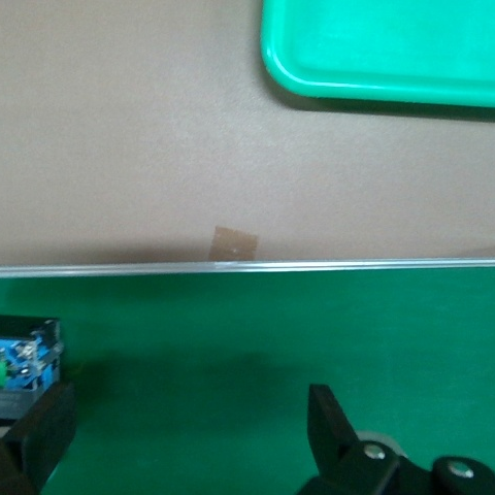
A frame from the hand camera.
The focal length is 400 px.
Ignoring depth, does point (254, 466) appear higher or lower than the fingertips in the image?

lower

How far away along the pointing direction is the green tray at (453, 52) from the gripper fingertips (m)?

~0.104 m

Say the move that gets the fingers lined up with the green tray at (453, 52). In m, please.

0.158 m right; 0.173 m up

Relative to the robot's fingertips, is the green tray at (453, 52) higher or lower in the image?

higher

